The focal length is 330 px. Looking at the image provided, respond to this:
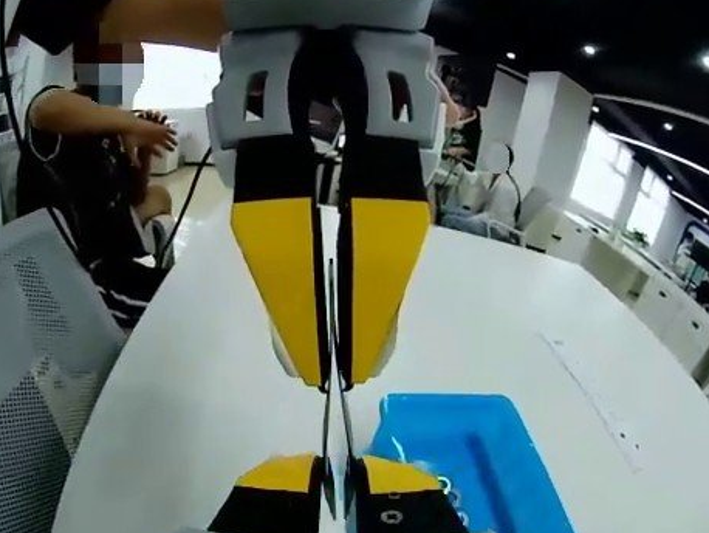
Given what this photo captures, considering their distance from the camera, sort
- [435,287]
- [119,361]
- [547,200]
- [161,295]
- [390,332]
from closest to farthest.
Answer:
1. [390,332]
2. [119,361]
3. [161,295]
4. [435,287]
5. [547,200]

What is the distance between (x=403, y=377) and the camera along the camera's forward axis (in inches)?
12.60

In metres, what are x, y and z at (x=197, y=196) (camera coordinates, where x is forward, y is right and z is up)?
(2.977, -1.555, 0.747)

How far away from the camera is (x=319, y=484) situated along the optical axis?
3.19 inches

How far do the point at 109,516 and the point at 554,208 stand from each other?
4266mm

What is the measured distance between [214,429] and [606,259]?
10.638 ft

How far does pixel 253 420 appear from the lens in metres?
0.234

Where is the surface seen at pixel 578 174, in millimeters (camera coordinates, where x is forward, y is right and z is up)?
(3840, 3236, 1450)

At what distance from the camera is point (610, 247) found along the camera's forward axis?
2307mm

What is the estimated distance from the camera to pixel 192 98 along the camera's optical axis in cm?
366.4

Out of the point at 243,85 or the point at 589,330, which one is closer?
the point at 243,85

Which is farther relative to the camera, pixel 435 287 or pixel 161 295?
pixel 435 287

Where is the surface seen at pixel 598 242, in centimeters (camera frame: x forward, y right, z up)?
(237.9, 221.0, 29.8)

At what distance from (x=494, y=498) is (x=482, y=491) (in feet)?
0.042

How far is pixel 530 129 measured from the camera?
3.571m

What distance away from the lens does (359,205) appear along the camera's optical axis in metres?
0.082

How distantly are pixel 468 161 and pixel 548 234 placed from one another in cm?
216.3

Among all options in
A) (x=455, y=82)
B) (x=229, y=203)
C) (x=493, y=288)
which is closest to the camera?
(x=493, y=288)

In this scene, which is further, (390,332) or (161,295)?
(161,295)

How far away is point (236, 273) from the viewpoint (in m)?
0.434

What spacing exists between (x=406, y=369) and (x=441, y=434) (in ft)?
0.303

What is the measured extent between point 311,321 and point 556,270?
977 mm

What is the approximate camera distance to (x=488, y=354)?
1.281 ft
